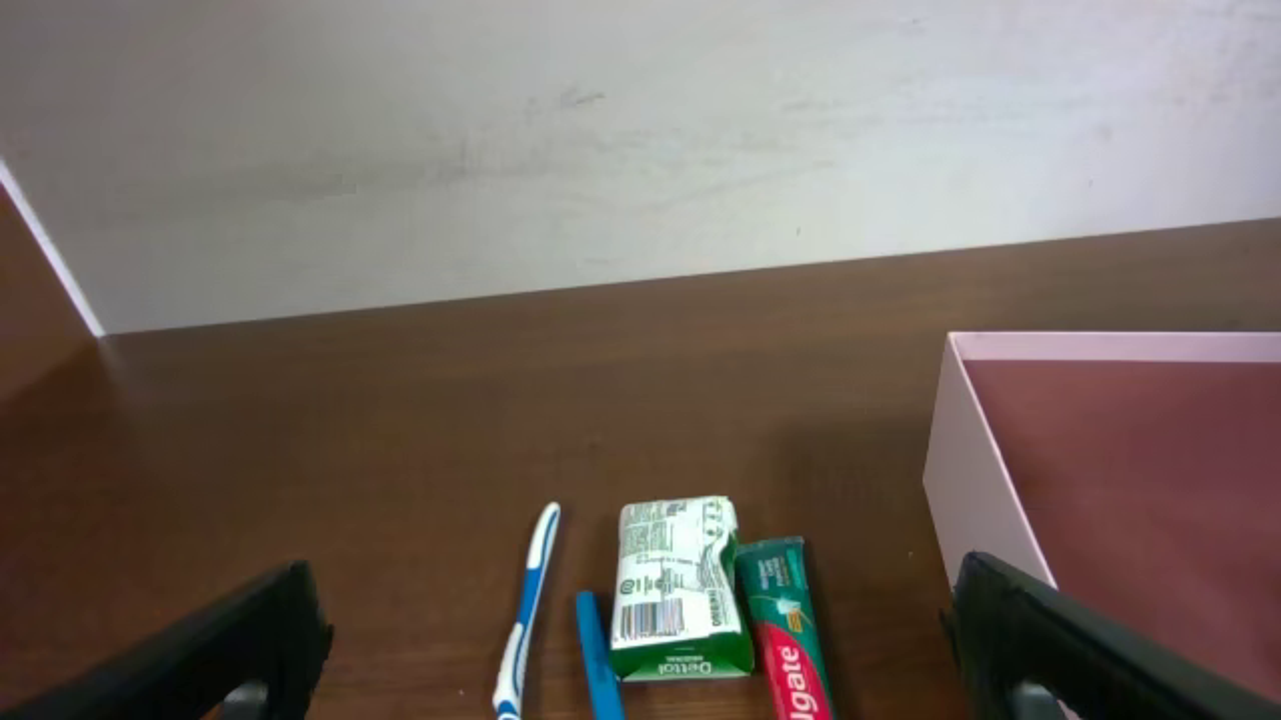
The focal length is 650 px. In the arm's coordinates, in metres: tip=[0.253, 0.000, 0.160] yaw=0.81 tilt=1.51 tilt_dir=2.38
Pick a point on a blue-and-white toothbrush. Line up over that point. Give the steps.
Blue-and-white toothbrush: at (509, 689)
Spot straight below the gripper: below the image
Gap right in the image ~ -0.068 m
Gap up in the image ~ 0.093 m
Image right, in the arm's axes = (cos(yaw), sin(yaw)) = (cos(0.81), sin(0.81)) = (0.689, 0.724)
Image up, in the arm's axes = (-sin(yaw), cos(yaw)) = (-0.724, 0.689)
Move = gap right * image right + gap up * image up = -0.068 * (0.689, 0.724) + 0.093 * (-0.724, 0.689) = (-0.114, 0.015) m
Target = tip + move = (0.253, 0.000) + (-0.114, 0.015) = (0.139, 0.015) m
Distance to move = sqrt((-0.114)**2 + 0.015**2) = 0.115 m
Lined up before the move (within 0.02 m)? 0.115 >= 0.02, so no
